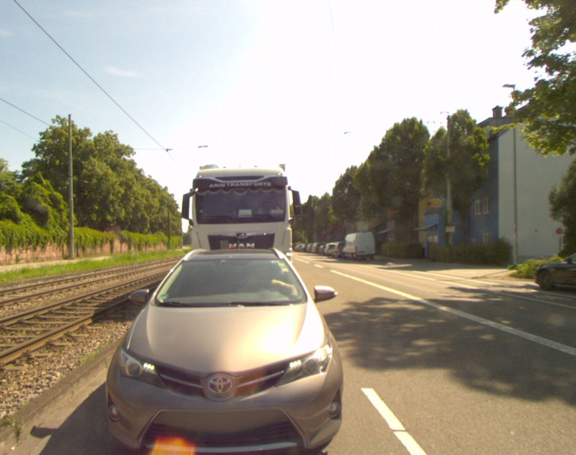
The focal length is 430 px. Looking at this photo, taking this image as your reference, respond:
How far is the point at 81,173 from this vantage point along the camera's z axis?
157 feet

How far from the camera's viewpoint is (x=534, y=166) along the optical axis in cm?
3271

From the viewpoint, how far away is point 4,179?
138 ft

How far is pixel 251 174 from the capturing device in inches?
413

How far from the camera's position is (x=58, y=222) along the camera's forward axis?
99.7 feet

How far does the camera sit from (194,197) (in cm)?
990

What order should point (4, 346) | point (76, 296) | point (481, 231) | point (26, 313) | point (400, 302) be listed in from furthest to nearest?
point (481, 231) > point (76, 296) > point (400, 302) > point (26, 313) > point (4, 346)

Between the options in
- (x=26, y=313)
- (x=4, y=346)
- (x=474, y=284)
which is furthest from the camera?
(x=474, y=284)

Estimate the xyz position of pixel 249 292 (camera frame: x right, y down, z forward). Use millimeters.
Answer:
(-445, 720, 4644)

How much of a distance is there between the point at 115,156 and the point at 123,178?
10.8m

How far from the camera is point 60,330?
314 inches

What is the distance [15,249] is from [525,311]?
26121mm

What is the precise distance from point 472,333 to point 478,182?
1018 inches

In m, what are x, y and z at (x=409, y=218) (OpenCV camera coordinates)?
(11.73, -0.84, 43.53)

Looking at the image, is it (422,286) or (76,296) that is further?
(422,286)

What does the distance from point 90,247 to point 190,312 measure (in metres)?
38.1

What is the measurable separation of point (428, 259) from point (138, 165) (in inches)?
1802

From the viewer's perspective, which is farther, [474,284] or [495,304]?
[474,284]

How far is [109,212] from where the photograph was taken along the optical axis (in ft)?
159

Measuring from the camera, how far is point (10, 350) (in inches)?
256

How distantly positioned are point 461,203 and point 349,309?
25322mm

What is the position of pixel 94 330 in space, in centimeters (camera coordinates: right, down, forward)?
(-378, 200, 792)

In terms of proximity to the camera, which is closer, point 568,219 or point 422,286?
point 422,286
